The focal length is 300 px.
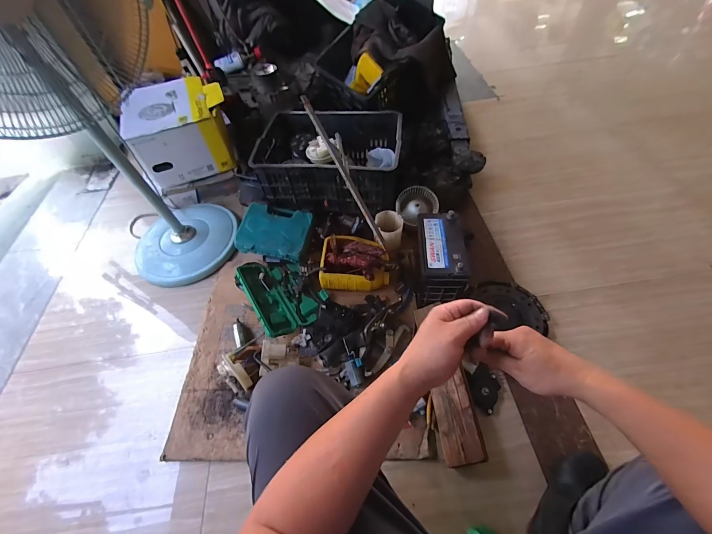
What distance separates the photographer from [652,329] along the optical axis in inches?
35.51

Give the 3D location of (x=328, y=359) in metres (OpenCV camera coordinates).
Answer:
(-0.077, 0.261, 0.857)

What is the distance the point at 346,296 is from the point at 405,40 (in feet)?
3.918

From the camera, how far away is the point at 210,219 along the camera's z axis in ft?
3.951

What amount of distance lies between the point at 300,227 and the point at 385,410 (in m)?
0.810

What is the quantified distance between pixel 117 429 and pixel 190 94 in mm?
1169

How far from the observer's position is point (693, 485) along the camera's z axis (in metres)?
0.284

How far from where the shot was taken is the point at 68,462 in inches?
30.81

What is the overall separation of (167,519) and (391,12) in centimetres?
194.1

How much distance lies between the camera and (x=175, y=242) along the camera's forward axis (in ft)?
3.794

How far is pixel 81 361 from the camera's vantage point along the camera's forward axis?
104.9 centimetres

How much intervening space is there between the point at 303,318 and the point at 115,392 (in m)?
0.579

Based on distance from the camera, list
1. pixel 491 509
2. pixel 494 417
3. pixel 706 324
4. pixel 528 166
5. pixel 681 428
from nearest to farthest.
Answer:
pixel 681 428 < pixel 491 509 < pixel 494 417 < pixel 706 324 < pixel 528 166

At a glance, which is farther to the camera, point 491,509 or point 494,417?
point 494,417

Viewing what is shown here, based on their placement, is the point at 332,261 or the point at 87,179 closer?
the point at 332,261

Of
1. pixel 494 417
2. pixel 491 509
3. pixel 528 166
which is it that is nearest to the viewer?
pixel 491 509

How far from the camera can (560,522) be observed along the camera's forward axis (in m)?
0.586

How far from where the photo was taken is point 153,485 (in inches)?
29.84

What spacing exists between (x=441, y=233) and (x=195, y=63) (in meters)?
1.458

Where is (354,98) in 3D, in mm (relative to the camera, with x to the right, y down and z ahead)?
(-7, -739, 1324)

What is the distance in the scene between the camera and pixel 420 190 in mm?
1061

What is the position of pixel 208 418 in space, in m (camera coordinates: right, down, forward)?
(-0.399, 0.411, 0.821)

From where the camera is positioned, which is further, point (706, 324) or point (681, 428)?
point (706, 324)
